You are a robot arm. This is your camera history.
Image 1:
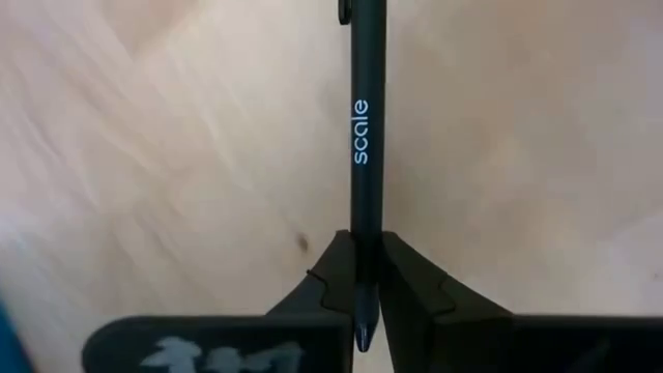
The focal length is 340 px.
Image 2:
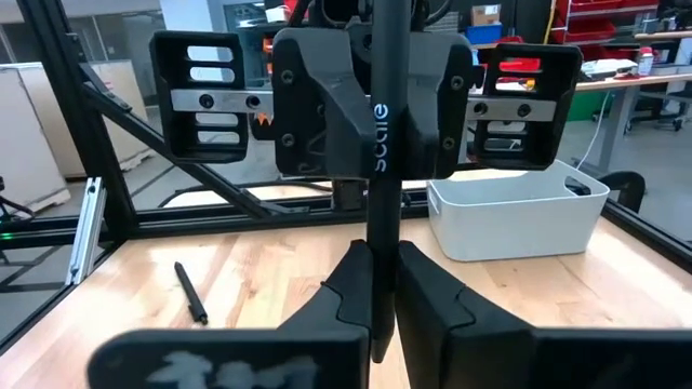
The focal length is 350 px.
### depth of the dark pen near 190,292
40.5 cm.

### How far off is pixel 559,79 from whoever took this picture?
15.6 cm.

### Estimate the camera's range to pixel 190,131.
16.3 cm.

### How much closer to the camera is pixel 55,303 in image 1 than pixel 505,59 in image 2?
3.5 cm.

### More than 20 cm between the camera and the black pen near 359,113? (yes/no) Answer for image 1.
No.

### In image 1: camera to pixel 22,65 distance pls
12.4 cm.

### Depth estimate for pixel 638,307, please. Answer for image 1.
10.9 cm.

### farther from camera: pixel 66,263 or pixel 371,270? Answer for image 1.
Pixel 66,263.

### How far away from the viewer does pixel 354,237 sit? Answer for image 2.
50.7 cm.

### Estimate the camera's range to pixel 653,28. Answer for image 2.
324.1 cm.

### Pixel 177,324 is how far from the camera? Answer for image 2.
36.6 cm.

